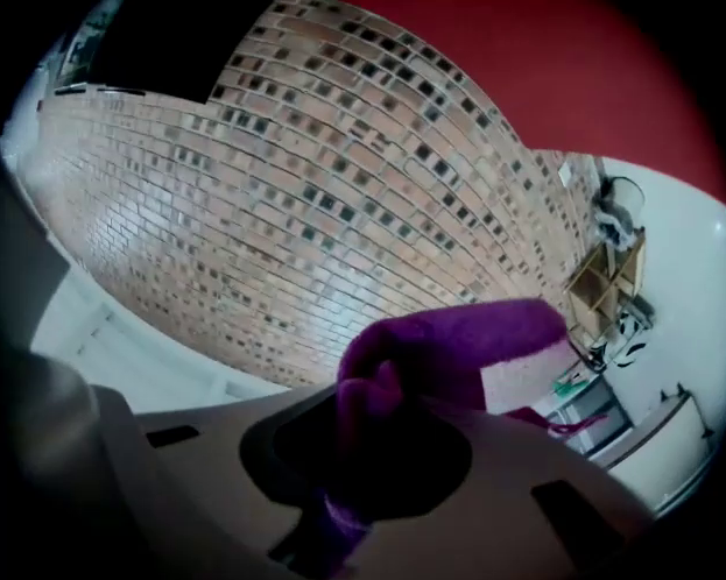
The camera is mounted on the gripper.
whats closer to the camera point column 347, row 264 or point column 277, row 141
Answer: Point column 277, row 141.
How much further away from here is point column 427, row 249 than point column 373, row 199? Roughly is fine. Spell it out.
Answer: One hundred ten millimetres.
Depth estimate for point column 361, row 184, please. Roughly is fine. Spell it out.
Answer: Five hundred one millimetres.
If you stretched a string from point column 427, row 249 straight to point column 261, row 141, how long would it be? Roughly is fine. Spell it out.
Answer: Six hundred seventy-seven millimetres.
